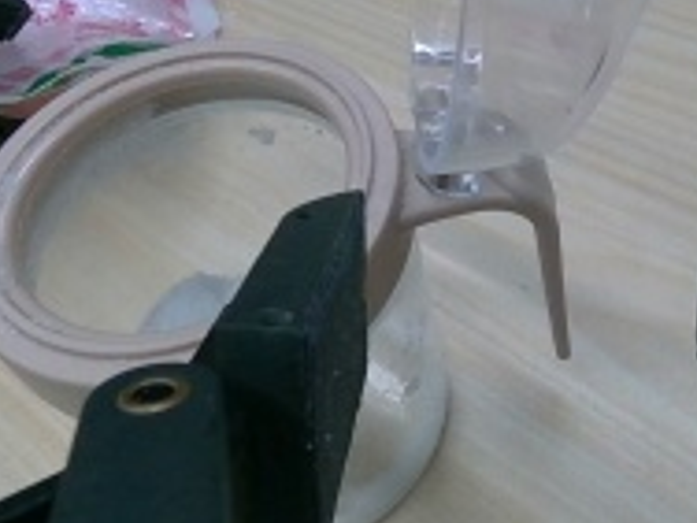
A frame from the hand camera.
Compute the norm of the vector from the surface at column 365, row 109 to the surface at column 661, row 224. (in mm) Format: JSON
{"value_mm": 124}
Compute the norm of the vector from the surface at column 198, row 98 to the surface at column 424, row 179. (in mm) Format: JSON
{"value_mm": 59}
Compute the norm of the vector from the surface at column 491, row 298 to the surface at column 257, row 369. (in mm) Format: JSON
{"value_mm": 164}
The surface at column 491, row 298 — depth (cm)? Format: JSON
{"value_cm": 23.1}
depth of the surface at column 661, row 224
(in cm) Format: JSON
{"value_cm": 23.3}
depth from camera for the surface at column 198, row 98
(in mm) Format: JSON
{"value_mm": 172}
